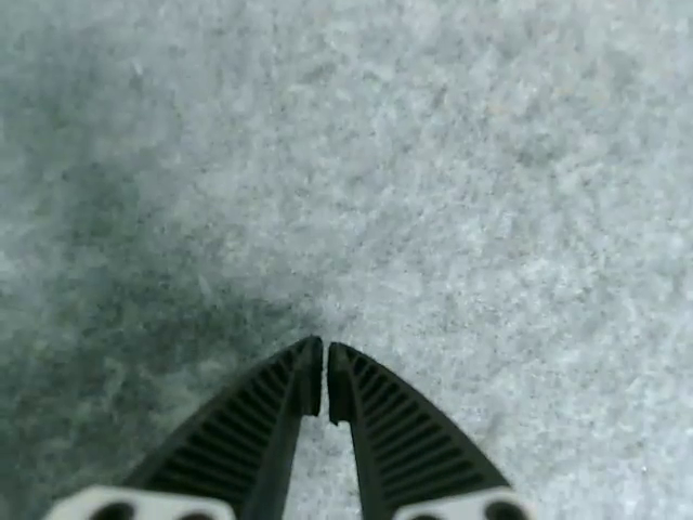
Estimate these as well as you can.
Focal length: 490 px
[request] Tell me the distance from the viewpoint to the surface at column 476, row 341. Report lengths in centimetres. Just the number.
[reply] 14.3
[request] dist the surface at column 476, row 341 to the surface at column 654, row 219? Report lengths in centimetres. Just the number.
[reply] 6.8
[request] distance camera the surface at column 206, row 66
Report lengths in centimetres. Just the number.
[reply] 15.5
[request] Distance, the surface at column 206, row 66 to the surface at column 479, row 275? Report lengths in centimetres. Just the number.
[reply] 10.8
[request] What depth would a depth sensor at the camera report for the surface at column 196, row 221? Report lengths in centimetres. Just the number.
[reply] 14.4
